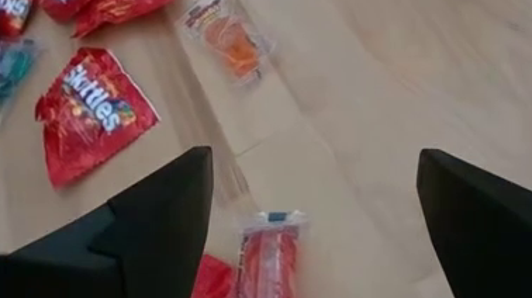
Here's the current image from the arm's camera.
- the red packet near (266,263) forward separation from the jaw tips along the approach axis: 7 centimeters
- shift to point the gripper at the red packet near (266,263): left 1 centimeter, down 9 centimeters
